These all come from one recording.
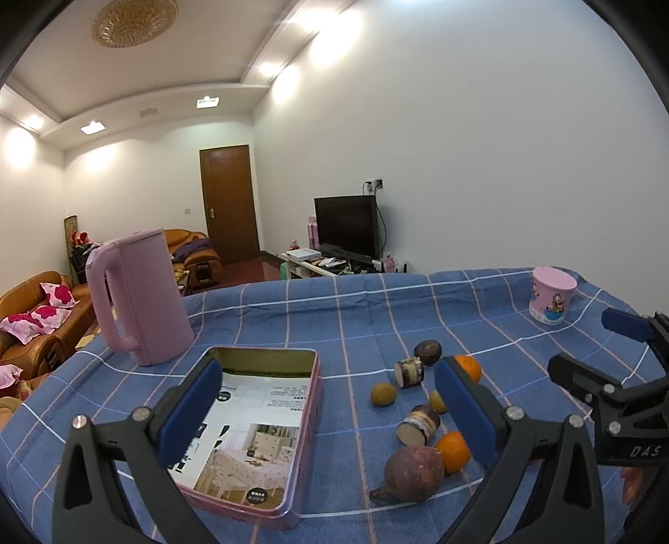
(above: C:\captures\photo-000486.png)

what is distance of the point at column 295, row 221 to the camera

~3.100 m

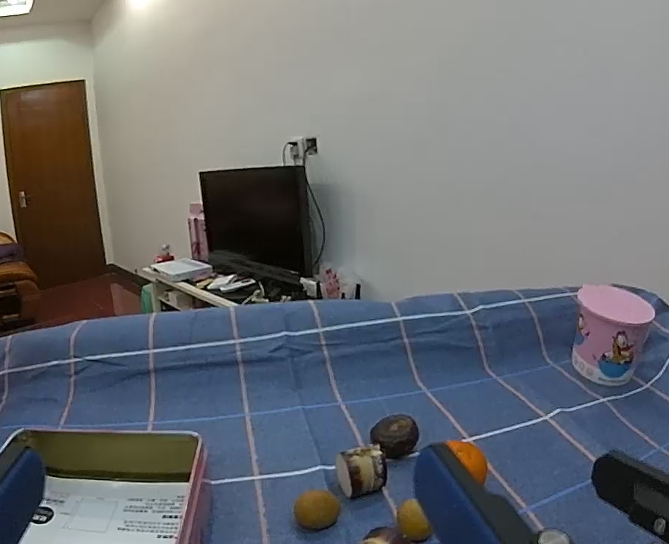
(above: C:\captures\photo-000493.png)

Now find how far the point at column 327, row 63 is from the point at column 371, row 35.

~0.246 m

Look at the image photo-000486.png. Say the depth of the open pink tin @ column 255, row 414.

~0.253 m

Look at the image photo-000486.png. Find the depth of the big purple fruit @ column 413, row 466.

~0.141 m

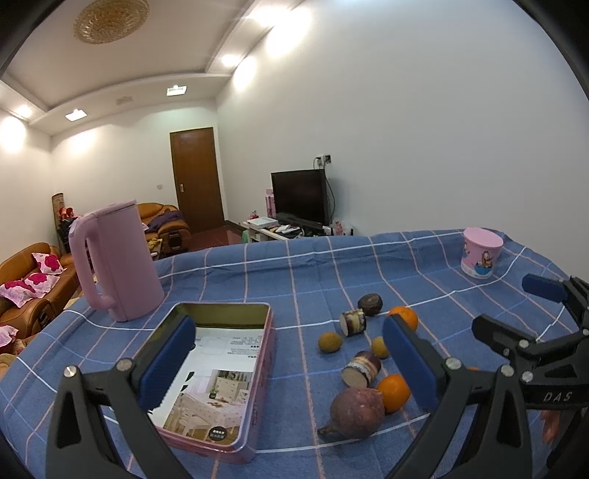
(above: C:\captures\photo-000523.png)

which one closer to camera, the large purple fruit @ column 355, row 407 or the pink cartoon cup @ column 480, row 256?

The large purple fruit

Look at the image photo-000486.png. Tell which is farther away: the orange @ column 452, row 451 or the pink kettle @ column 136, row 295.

The pink kettle

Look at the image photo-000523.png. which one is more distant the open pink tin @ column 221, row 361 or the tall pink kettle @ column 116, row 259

The tall pink kettle

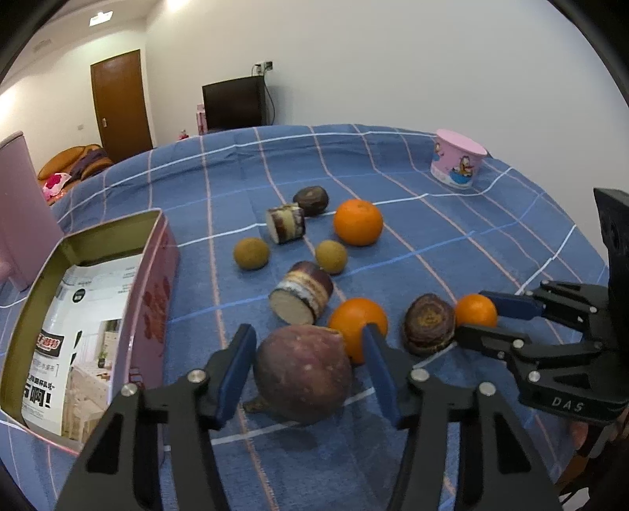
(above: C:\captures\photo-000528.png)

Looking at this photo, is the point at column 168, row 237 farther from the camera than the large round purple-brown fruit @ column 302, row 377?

Yes

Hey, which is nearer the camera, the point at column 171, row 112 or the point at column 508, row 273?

The point at column 508, row 273

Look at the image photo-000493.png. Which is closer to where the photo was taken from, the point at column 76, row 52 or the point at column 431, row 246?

The point at column 431, row 246

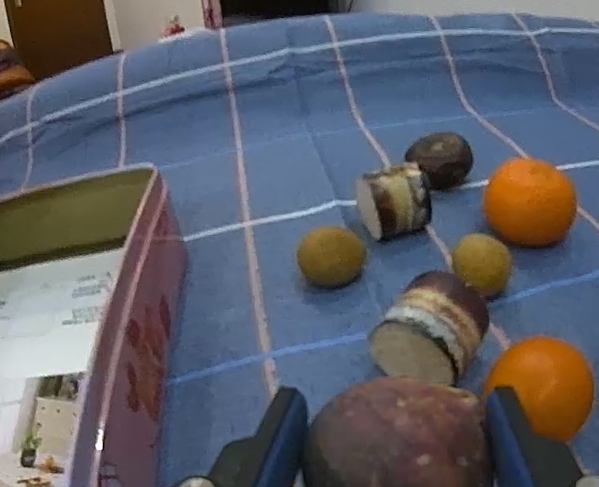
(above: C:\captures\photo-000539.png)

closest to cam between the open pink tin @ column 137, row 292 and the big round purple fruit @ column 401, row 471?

The big round purple fruit

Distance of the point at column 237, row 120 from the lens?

~0.348 m

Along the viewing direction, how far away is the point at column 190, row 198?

~0.281 m

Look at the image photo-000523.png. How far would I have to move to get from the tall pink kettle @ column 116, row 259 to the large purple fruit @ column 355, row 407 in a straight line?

~0.411 m

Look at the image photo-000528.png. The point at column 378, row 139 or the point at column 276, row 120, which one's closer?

The point at column 378, row 139

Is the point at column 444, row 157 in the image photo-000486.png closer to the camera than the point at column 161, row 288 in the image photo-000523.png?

No

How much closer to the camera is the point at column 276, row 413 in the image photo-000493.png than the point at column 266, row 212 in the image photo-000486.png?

3.660 m

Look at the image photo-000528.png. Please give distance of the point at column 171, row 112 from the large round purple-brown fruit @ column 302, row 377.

~3.638 m

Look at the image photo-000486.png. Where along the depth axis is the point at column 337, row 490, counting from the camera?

~0.164 m

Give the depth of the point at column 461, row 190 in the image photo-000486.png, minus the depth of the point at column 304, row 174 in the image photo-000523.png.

-0.617 m

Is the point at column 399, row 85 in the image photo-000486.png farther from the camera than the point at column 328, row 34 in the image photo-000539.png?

Yes

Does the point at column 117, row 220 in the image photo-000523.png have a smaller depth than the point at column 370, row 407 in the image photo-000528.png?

No

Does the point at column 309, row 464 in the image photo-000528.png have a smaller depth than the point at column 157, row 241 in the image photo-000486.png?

Yes

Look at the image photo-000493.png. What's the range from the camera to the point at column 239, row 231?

~2.042 m

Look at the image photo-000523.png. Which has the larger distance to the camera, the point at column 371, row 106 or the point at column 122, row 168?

The point at column 122, row 168

